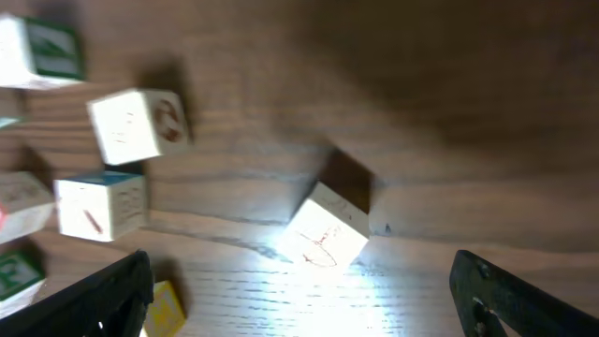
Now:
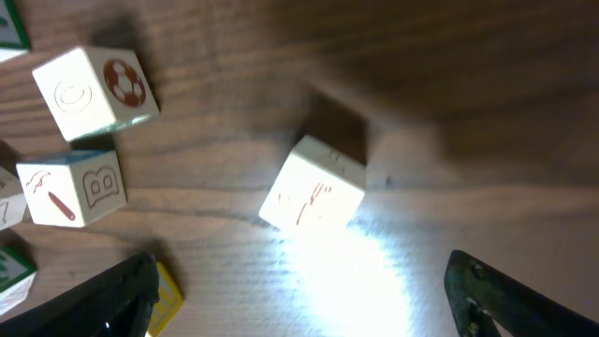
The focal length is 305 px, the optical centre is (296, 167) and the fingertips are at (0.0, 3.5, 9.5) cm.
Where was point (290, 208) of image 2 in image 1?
[302, 244]
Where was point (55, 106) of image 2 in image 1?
[106, 135]
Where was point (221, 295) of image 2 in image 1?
[222, 318]
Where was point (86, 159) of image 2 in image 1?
[122, 181]
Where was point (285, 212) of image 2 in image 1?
[298, 248]
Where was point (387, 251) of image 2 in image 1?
[380, 292]
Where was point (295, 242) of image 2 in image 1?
[299, 275]
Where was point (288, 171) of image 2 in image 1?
[304, 213]
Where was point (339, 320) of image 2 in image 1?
out of view
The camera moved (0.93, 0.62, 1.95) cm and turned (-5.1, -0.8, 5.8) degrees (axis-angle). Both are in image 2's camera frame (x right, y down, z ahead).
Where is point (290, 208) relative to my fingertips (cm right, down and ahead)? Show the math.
Match in image 1: (302, 244)
Lens distortion: small
With the camera's turn undone = (302, 244) rotated by (5.1, 0.8, -5.8) degrees = (312, 215)
Shift in x = 312 − 290 = 22 px
Pixels from centre = 312 − 296 = 16 px
Depth = (focal length × move right − pixels from centre × move ahead) ÷ shift = (305 × 0.93 − 16 × 1.95) ÷ 22 = (283.65 − 31.2) ÷ 22 = 252.45 ÷ 22 = 11.5 cm
Right of the camera = (x − centre x) × depth ÷ focal length = (290 − 296) × 11.5 ÷ 305 = -0.2 cm
Down from the camera = (y − centre y) × depth ÷ focal length = (208 − 167) × 11.5 ÷ 305 = 1.5 cm
From the fingertips = (right, down, depth) − fingertips = (-0.2, 1.5, 11.5) − (0.0, 3.5, 9.5) = (-0.2, -2.0, 2.0) cm
Would the fingertips close on that exact spot? no
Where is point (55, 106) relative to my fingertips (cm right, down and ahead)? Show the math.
Match in image 1: (106, 135)
Lens distortion: small
With the camera's turn undone = (106, 135) rotated by (5.1, 0.8, -5.8) degrees = (106, 127)
Shift in x = 106 − 55 = 51 px
Pixels from centre = 106 − 296 = -190 px
Depth = (focal length × move right − pixels from centre × move ahead) ÷ shift = (305 × 0.93 − (-190) × 1.95) ÷ 51 = (283.65 − (-370.5)) ÷ 51 = 654.15 ÷ 51 = 12.8 cm
Right of the camera ≈ -10.3 cm
Down from the camera ≈ -2.6 cm
From the fingertips = (right, down, depth) − fingertips = (-10.3, -2.6, 12.8) − (0.0, 3.5, 9.5) = (-10.3, -6.1, 3.3) cm
Would the fingertips close on that exact spot? no
